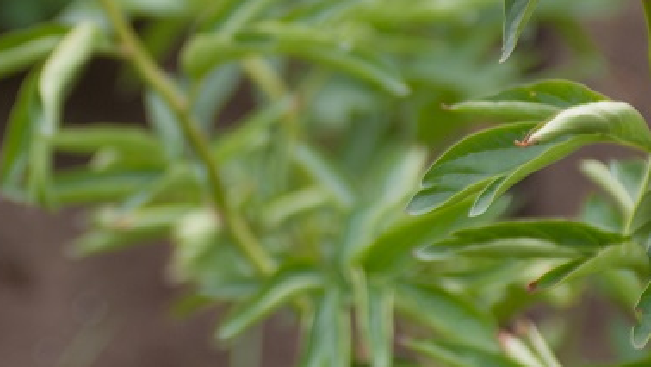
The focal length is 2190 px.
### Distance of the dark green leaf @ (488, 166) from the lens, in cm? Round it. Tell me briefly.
60cm or so.

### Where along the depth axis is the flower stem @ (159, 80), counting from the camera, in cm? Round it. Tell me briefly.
I'd estimate 78cm.

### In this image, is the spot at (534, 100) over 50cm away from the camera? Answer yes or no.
yes

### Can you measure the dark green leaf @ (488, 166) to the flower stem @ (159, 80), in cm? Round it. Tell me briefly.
That's roughly 20cm.

